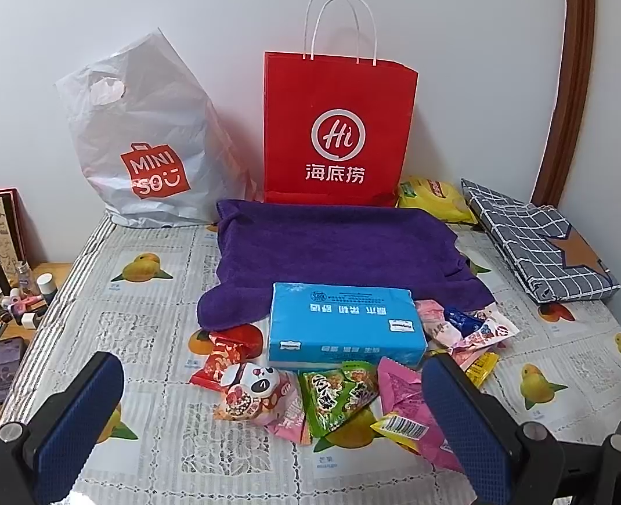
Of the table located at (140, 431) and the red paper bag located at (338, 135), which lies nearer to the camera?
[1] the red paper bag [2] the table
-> 2
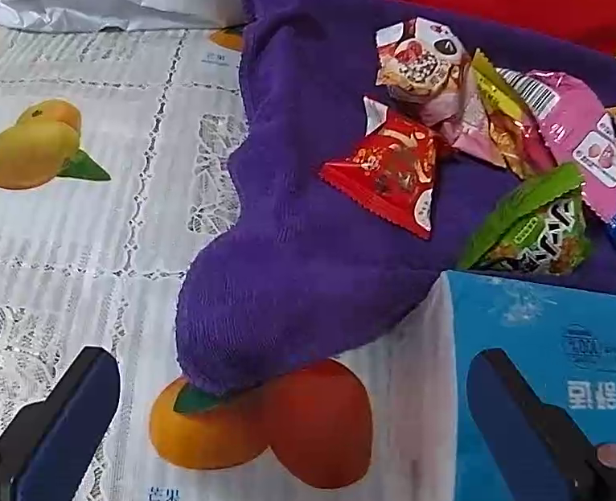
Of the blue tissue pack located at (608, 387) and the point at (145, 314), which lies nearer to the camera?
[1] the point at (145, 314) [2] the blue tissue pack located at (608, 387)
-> 2
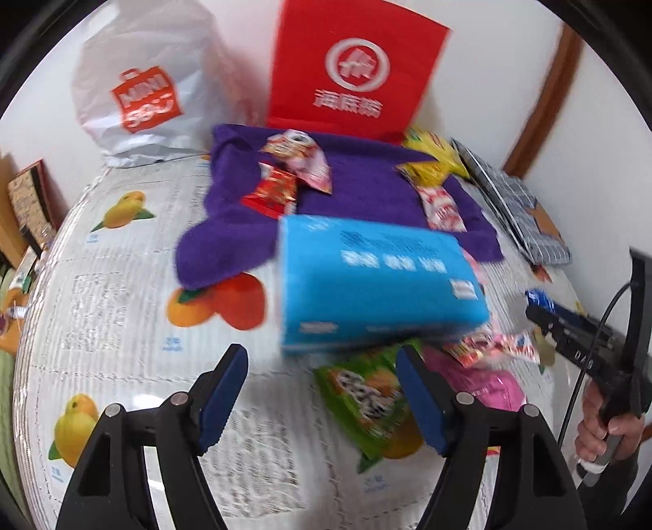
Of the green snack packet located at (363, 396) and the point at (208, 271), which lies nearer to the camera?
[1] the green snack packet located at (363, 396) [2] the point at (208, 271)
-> 1
